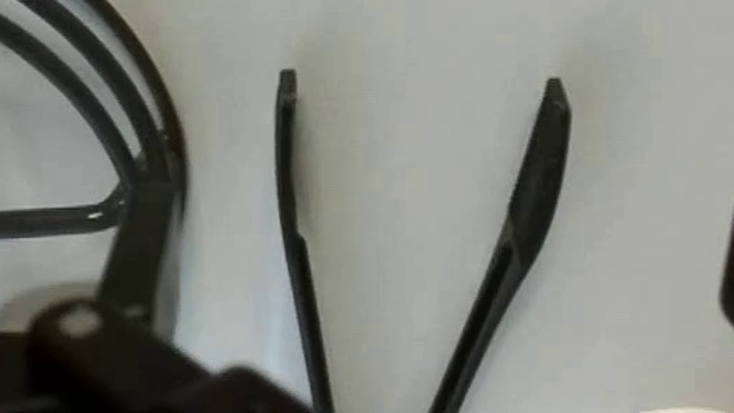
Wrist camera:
1. i need the depth for the spot at pixel (522, 64)
(Unit: millimetres) A rough figure will do.
273
2. Work out which of the spot at pixel (715, 15) and the spot at pixel (89, 287) is closer to the camera.
spot at pixel (715, 15)
3. The spot at pixel (197, 123) to the spot at pixel (522, 64), how far in millimetres? A rough figure will do.
90
4. Now find how far the spot at pixel (428, 104) is from the spot at pixel (715, 15). (Unit: millimetres) A rough figure will do.
75
5. Ranking the spot at pixel (428, 104) and the spot at pixel (541, 383) by distance from the camera, which comes out farther?
spot at pixel (541, 383)
